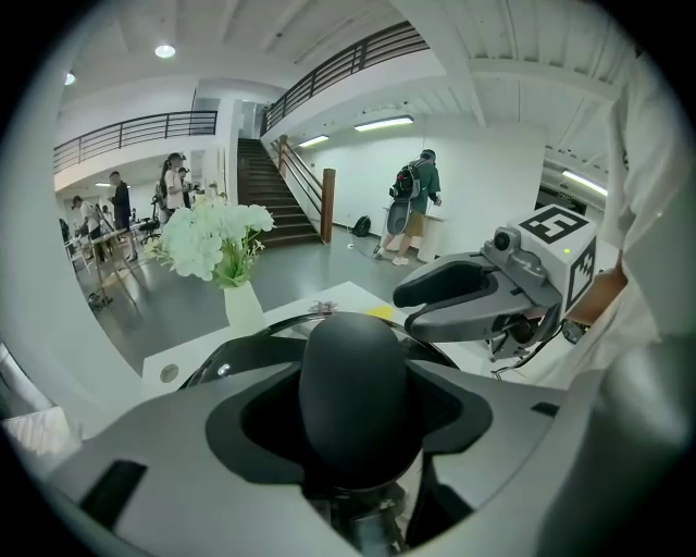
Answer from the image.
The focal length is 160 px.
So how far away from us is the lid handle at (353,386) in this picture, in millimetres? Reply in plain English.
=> From the viewpoint of this photo, the lid handle at (353,386) is 80mm away.
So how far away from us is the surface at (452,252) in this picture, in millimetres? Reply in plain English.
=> From the viewpoint of this photo, the surface at (452,252) is 2601mm away.
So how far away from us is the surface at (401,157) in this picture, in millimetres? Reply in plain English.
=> From the viewpoint of this photo, the surface at (401,157) is 2687mm away.
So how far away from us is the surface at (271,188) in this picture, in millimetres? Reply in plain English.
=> From the viewpoint of this photo, the surface at (271,188) is 3049mm away.
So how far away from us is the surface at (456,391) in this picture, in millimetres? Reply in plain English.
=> From the viewpoint of this photo, the surface at (456,391) is 63mm away.
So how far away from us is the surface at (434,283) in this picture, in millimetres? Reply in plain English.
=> From the viewpoint of this photo, the surface at (434,283) is 156mm away.
